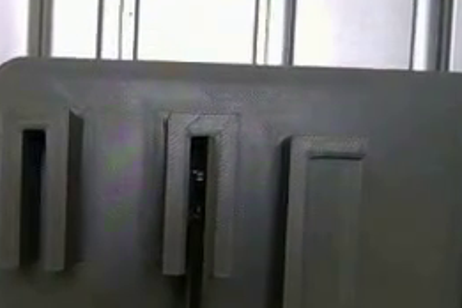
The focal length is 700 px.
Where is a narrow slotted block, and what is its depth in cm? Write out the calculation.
Location: (323, 179)
Opposite edges: (285, 259), (356, 262)
Size in the image = sqrt((356 - 285)^2 + (262 - 259)^2) = 71 px
Actual size ≈ 1.7 cm
Distance from the camera = focal length * actual size / size in the image = 700 * 1.7 / 71 = 16.8 cm
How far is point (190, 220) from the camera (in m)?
0.159
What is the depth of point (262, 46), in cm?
17.7
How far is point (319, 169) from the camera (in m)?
0.162
